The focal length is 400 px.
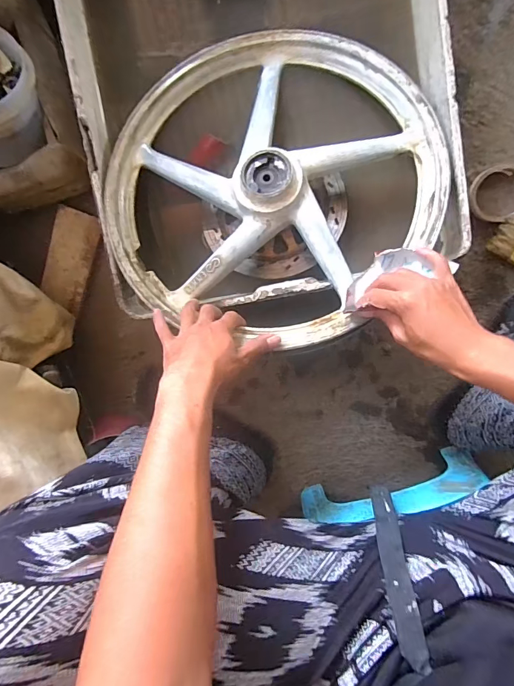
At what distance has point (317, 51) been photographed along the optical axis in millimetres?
558

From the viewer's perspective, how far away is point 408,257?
1.579 feet

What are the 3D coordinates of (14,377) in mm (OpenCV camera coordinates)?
(-327, 47, 535)

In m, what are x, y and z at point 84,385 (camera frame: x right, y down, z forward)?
(-0.279, 0.069, 0.643)

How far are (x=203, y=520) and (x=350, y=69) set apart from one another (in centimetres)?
59.2

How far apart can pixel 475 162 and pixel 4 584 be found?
0.74 m

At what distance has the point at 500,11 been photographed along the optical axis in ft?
1.92

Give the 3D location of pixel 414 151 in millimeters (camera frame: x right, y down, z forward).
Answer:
(205, -249, 526)

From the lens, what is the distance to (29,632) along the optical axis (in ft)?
0.77

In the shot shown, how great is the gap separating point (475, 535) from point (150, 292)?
0.47 metres

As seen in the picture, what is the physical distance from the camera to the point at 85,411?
625 millimetres

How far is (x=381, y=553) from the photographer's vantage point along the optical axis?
16.45 inches

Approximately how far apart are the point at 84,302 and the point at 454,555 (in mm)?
635

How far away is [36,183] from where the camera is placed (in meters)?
0.58

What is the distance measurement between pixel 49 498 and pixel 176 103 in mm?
548

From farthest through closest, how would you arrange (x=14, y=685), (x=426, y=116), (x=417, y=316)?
(x=426, y=116) → (x=417, y=316) → (x=14, y=685)

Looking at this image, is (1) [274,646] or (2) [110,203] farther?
(2) [110,203]

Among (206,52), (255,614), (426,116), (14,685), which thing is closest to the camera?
(14,685)

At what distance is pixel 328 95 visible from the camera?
0.67 metres

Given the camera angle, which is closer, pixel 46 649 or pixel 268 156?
pixel 46 649

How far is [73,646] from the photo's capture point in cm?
24.4

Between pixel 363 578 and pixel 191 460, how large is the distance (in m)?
0.23

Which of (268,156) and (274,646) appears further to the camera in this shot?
(268,156)
